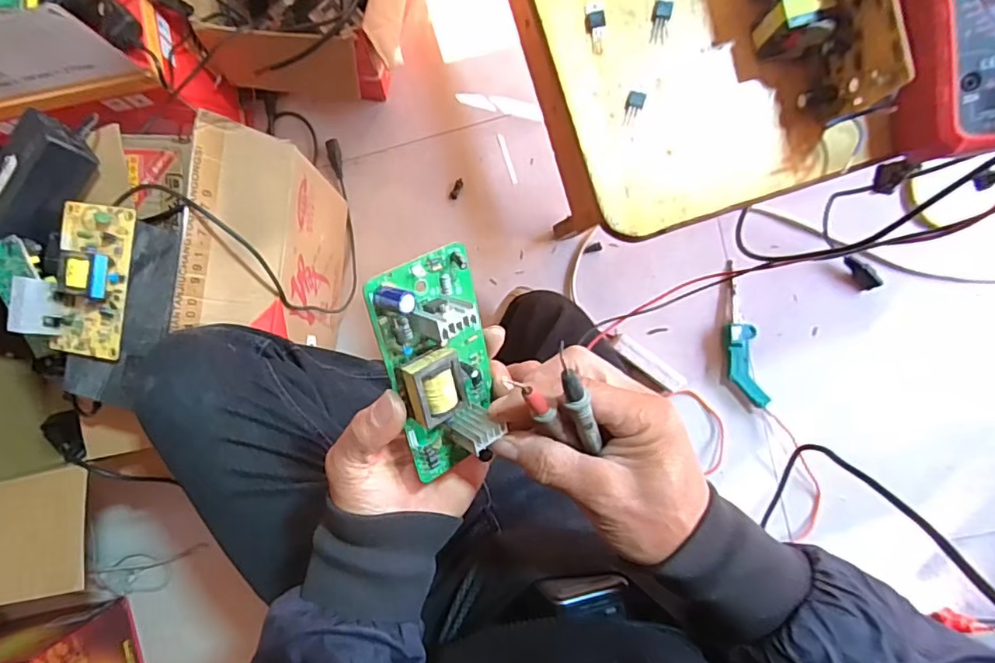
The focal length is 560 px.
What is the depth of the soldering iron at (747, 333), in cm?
84.2
